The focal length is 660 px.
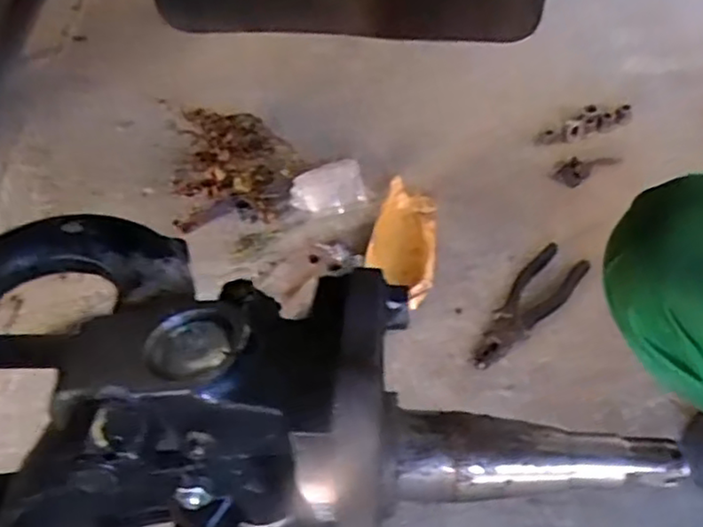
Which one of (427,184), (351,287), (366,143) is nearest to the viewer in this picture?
(351,287)

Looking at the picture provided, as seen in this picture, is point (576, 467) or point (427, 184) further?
point (427, 184)

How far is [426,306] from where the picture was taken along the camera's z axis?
2.518ft

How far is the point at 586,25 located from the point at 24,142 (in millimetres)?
881

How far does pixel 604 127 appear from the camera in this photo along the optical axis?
924 mm

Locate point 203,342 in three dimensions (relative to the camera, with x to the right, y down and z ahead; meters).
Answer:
(-0.054, 0.029, 0.242)

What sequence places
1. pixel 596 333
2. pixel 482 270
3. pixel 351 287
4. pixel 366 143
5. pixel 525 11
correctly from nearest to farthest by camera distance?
1. pixel 351 287
2. pixel 525 11
3. pixel 596 333
4. pixel 482 270
5. pixel 366 143

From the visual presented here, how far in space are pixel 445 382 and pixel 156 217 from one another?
434 millimetres

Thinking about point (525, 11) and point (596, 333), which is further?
point (596, 333)

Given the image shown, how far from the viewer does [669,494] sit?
0.592 m

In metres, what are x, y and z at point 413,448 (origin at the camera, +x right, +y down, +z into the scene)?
(0.026, 0.078, 0.269)

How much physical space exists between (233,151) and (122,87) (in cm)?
29.1

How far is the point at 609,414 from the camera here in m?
0.648

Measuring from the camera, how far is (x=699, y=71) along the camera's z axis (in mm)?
1020

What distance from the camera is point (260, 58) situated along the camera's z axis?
1011 millimetres

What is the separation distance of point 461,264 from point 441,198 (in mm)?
112

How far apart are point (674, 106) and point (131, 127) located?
2.613 feet

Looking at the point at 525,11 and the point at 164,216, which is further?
the point at 164,216

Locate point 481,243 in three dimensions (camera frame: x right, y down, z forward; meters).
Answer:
(0.163, -0.024, 0.815)

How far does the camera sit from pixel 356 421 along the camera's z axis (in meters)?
0.197

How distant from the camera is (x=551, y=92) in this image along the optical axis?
3.232ft

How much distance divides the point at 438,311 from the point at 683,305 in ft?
1.358

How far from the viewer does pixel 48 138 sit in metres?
0.976
